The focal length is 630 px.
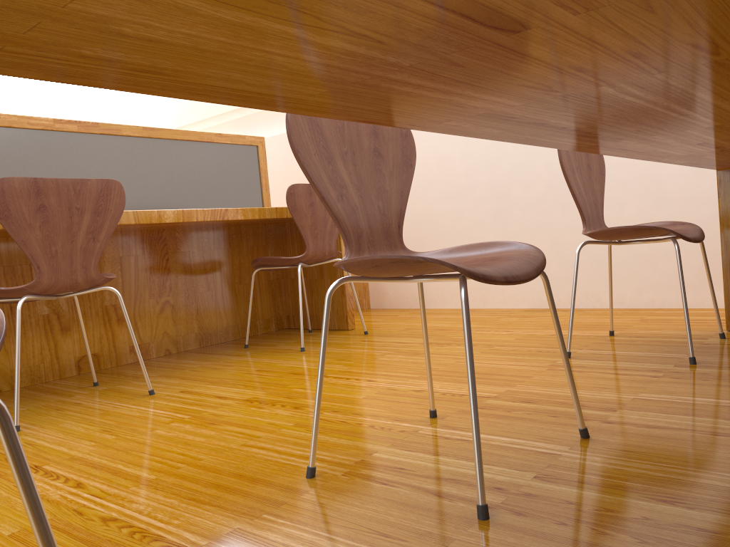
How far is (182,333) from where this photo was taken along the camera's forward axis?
287 centimetres

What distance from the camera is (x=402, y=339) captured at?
8.72ft

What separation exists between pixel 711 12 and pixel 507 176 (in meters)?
2.92

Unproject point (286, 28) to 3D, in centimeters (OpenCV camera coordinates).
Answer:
(-5, -15, 39)

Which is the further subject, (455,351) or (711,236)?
(711,236)

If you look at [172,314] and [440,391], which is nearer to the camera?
[440,391]

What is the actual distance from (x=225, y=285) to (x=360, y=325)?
2.29 ft

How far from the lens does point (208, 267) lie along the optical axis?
9.83ft

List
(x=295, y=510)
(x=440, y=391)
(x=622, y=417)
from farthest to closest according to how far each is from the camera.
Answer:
(x=440, y=391) → (x=622, y=417) → (x=295, y=510)

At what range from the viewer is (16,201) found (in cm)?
172

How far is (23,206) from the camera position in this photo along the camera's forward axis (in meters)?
1.74

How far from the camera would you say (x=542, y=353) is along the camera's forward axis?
210 centimetres

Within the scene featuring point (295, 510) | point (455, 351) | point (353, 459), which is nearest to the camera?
point (295, 510)

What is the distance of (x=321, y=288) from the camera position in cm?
316

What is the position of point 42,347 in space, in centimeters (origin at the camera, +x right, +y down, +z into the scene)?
(-123, 28, 240)

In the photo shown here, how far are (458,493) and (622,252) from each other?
7.33 feet

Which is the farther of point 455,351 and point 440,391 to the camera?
point 455,351

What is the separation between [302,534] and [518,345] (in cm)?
151

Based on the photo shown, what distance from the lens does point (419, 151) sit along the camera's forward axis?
362 cm

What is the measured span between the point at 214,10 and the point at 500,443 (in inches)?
43.0

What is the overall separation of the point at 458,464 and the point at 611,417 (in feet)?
1.35

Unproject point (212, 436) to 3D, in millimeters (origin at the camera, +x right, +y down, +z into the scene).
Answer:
(-359, 384, 1490)

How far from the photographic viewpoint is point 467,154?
3.42 m
